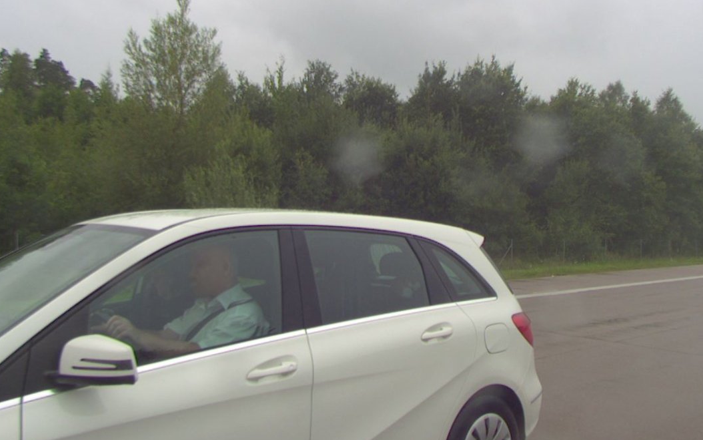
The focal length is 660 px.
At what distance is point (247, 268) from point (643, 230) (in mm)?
53060

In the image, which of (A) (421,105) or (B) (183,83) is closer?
(B) (183,83)

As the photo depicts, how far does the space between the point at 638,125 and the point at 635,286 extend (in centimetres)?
4883

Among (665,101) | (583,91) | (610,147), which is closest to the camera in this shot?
(610,147)

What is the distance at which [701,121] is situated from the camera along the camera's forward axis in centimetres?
7300

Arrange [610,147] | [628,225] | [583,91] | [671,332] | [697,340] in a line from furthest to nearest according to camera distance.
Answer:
[583,91]
[610,147]
[628,225]
[671,332]
[697,340]

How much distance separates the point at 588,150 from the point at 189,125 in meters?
38.0

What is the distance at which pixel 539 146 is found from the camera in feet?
168

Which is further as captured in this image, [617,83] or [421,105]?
[617,83]

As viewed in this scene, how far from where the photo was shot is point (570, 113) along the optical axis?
183 ft

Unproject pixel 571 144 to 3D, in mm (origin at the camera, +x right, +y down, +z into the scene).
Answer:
(16723, -5534, 50454)

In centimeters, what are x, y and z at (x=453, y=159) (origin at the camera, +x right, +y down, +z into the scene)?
(575, -327, 3720)

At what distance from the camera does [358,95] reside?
4911cm

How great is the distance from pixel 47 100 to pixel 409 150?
28.8 meters

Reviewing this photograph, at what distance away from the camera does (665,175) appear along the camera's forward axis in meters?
56.5

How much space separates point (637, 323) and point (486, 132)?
39812mm

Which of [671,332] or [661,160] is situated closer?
[671,332]

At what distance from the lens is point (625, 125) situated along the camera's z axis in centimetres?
5146

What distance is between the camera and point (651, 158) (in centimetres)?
5801

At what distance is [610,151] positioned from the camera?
51424 millimetres

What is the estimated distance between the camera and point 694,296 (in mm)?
13730

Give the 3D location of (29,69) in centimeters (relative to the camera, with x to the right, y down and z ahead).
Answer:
(-2666, -1200, 5479)

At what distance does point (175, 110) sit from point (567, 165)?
32.6 m
